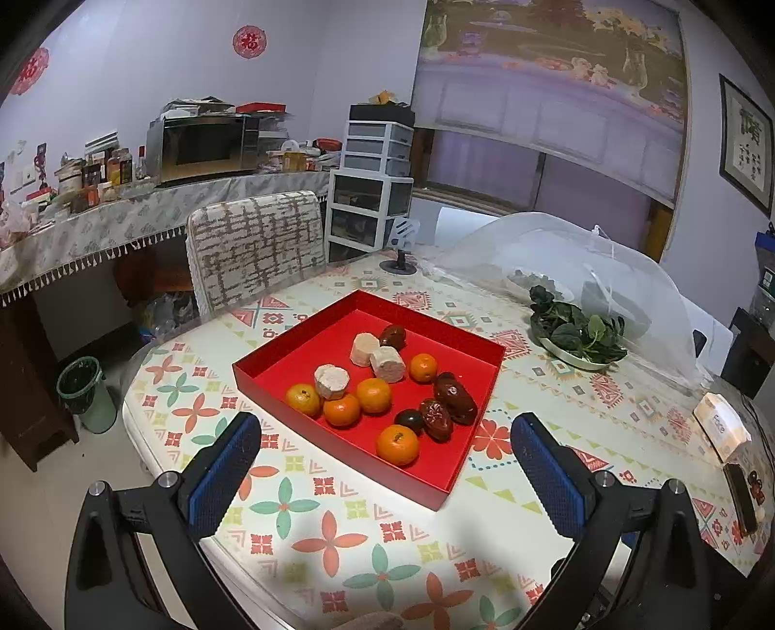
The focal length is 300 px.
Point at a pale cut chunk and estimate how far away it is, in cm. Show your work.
Pixel: (364, 344)
Edge pixels: (355, 363), (371, 334)
Apparent size = sqrt((371 - 355)**2 + (363 - 334)**2) = 33 px
Real size ~ 4.0 cm
Depth = focal length * real size / apparent size = 300 * 4.0 / 33 = 36.4 cm
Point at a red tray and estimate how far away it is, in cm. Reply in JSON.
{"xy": [289, 359], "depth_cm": 34.0}
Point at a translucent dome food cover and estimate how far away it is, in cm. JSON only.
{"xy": [518, 252], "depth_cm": 61.1}
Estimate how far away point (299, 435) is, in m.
0.255
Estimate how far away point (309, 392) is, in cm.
26.3
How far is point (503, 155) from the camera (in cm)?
140.3
